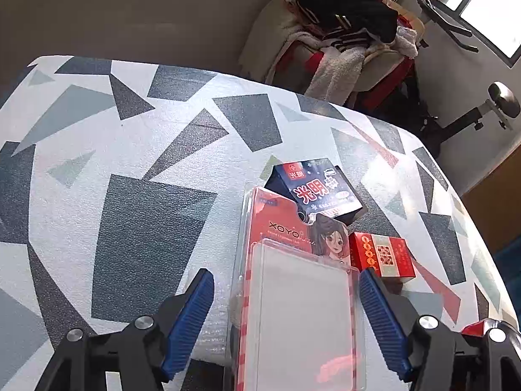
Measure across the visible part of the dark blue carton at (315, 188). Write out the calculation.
Physical size ≈ 8.9 cm
Endpoints: (283, 163), (348, 213)
Size in the image = √((348 − 283)² + (213 − 163)²) = 82 px
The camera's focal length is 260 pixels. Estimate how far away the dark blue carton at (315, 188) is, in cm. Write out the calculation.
Distance = focal length × physical size ÷ size in the image = 260 × 8.9 ÷ 82 = 28.2 cm
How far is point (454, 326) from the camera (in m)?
0.288
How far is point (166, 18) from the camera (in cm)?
74.1
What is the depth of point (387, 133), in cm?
54.7
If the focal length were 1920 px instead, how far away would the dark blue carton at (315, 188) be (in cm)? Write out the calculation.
Distance = focal length × physical size ÷ size in the image = 1920 × 8.9 ÷ 82 = 208.4 cm
